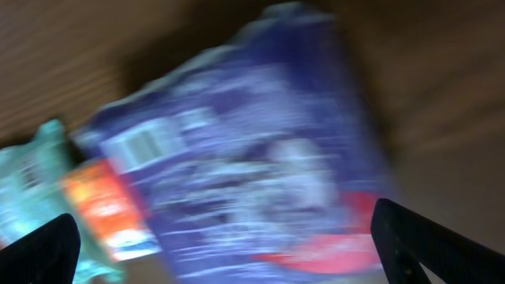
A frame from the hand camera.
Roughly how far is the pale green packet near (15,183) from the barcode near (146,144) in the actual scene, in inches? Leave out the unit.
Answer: 5.1
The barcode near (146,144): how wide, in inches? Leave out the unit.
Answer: 0.8
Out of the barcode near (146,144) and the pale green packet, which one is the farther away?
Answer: pale green packet
